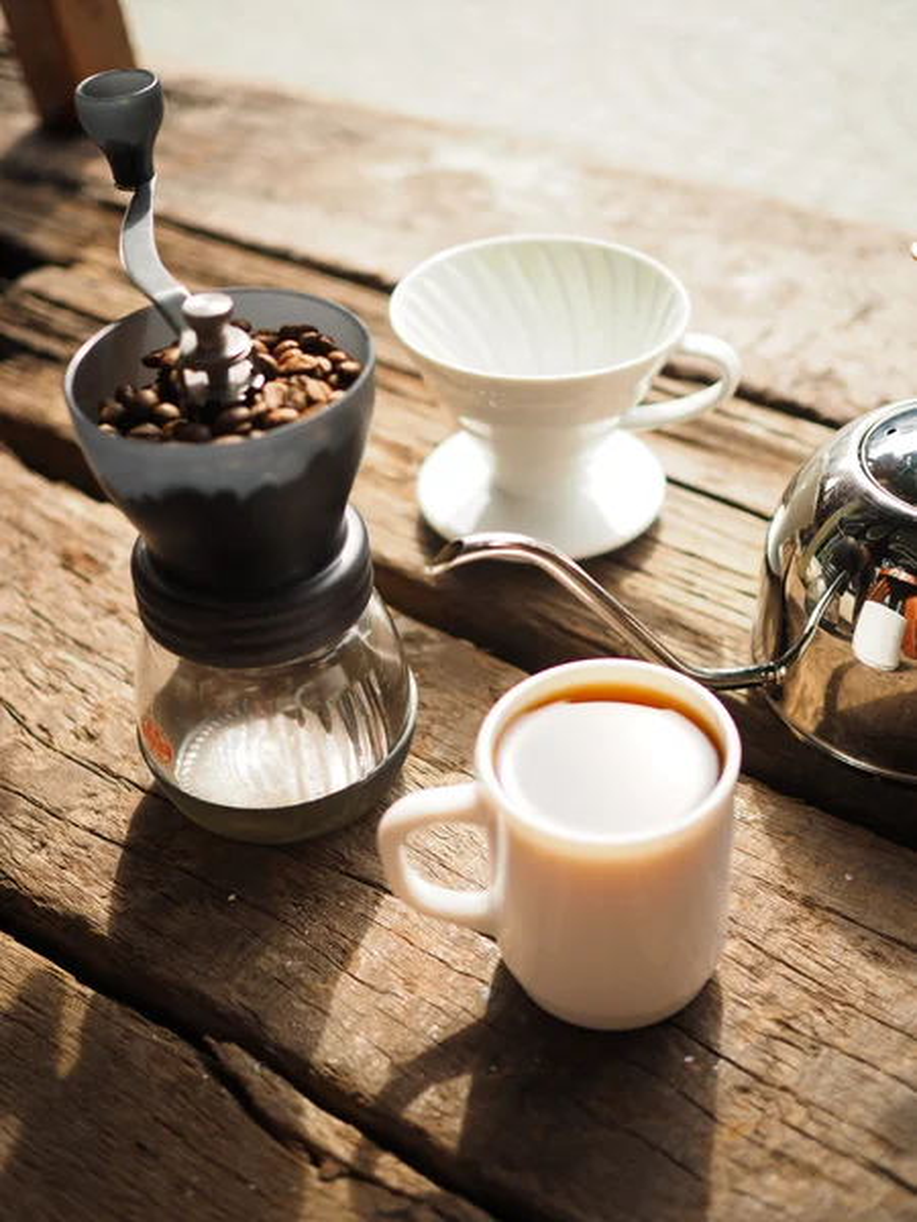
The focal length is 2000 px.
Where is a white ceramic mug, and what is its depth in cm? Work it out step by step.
Position in the image: (583, 882)
Opposite edges: (477, 736), (693, 992)
Apparent size = √((693 − 477)² + (992 − 736)²) = 335 px
Real size ≈ 9.7 cm
Distance = focal length × real size / apparent size = 2000 × 9.7 / 335 = 57.9 cm
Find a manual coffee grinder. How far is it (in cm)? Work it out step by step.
Position in the image: (243, 540)
Opposite edges: (133, 70), (310, 834)
Apparent size = √((310 − 133)² + (834 − 70)²) = 784 px
Real size ≈ 24.2 cm
Distance = focal length × real size / apparent size = 2000 × 24.2 / 784 = 61.7 cm
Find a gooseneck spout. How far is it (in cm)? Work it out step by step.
Position in the image: (620, 614)
Opposite edges: (445, 548), (791, 662)
Apparent size = √((791 − 445)² + (662 − 548)²) = 364 px
Real size ≈ 12.5 cm
Distance = focal length × real size / apparent size = 2000 × 12.5 / 364 = 68.7 cm
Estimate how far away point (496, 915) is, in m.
0.598
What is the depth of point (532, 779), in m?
0.588
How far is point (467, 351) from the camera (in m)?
0.805
